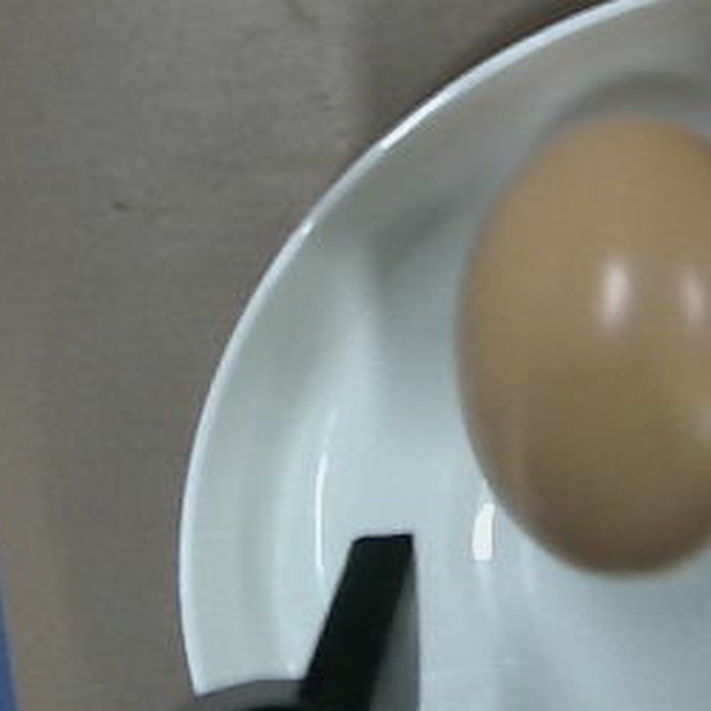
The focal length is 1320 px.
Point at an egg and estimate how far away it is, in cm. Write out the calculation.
Position in the image: (627, 300)
Endpoints: (628, 118), (628, 570)
Size in the image = 570 - 118 = 452 px
True size ≈ 5.6 cm
Distance = focal length * true size / size in the image = 1320 * 5.6 / 452 = 16.4 cm
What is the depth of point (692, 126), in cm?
17.4
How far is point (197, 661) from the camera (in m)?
0.191
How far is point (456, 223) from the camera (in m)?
0.183
